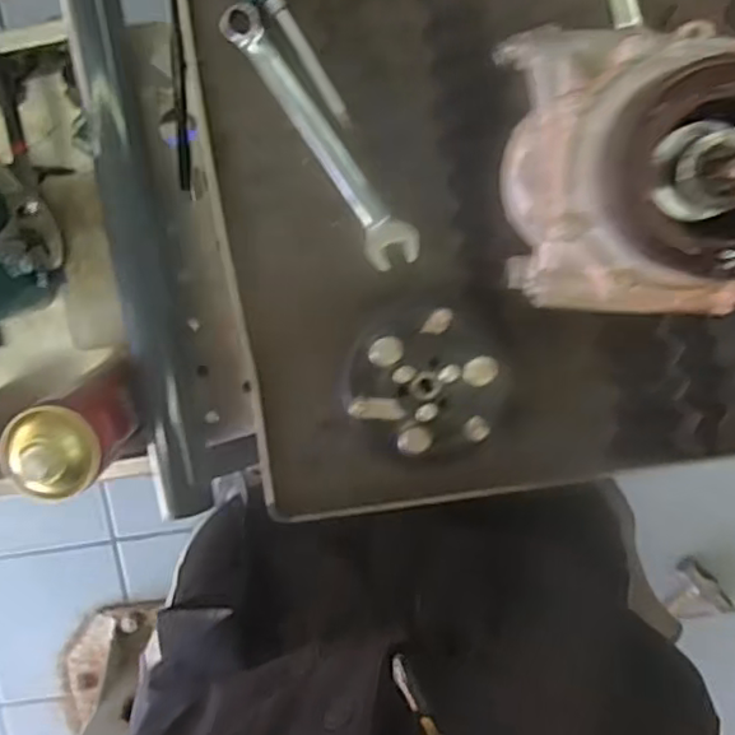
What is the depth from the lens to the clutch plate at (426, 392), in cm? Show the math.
Edge pixels: (343, 383), (510, 383)
Real span across the line of sight ≈ 11.2 cm
Apparent span = 510 − 343 = 167 px
Focal length ≈ 760 px
Depth = focal length × real span / apparent span = 760 × 11.2 / 167 = 51.0 cm
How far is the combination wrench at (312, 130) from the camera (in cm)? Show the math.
Edge pixels: (236, 3), (404, 262)
Real span across the line of sight ≈ 20.7 cm
Apparent span = √((404 − 236)² + (262 − 3)²) = 309 px
Depth = focal length × real span / apparent span = 760 × 20.7 / 309 = 50.9 cm
